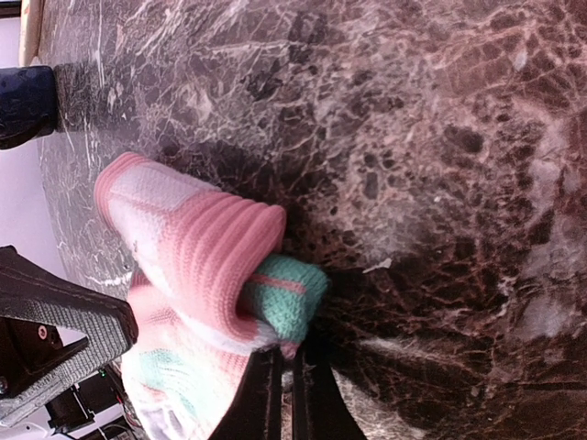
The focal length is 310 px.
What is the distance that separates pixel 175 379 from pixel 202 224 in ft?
0.29

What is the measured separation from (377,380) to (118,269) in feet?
0.65

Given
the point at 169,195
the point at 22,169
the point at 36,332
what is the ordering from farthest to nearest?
the point at 22,169
the point at 36,332
the point at 169,195

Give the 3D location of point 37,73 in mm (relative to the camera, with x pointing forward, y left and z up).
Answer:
(239, 265, 158)

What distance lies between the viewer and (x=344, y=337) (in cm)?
8.2

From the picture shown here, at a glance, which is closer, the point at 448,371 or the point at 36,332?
the point at 448,371

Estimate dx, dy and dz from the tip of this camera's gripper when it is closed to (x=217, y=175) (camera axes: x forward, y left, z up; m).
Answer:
(0.020, 0.023, 0.045)

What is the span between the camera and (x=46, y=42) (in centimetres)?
28.7

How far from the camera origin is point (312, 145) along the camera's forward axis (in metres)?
0.07

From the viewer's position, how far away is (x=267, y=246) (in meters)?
0.08

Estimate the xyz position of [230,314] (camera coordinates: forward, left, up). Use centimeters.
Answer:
(7.3, 1.3, -2.3)

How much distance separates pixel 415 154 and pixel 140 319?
5.18 inches

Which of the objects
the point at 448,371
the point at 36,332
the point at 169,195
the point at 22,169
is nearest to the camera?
the point at 448,371

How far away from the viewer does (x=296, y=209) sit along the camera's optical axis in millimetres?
82

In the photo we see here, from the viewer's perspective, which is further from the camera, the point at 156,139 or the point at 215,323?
the point at 156,139

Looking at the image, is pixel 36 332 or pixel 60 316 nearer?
pixel 60 316

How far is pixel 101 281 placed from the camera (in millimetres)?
269

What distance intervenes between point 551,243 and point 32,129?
382 mm

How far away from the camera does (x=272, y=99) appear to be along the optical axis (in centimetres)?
7.8

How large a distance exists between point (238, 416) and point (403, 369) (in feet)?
0.16

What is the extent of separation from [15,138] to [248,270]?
1.038 feet

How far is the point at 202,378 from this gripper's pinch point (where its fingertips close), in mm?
56

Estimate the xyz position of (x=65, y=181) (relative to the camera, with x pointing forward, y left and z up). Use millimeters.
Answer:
(292, 245, 44)

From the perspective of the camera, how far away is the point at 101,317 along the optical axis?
0.286ft

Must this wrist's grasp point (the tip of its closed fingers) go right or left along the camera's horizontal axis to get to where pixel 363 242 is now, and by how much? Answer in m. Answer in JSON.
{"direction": "right", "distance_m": 0.017}

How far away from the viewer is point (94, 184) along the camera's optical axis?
0.20m

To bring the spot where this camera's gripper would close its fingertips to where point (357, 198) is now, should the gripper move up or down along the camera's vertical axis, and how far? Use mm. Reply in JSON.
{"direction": "up", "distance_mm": 35}
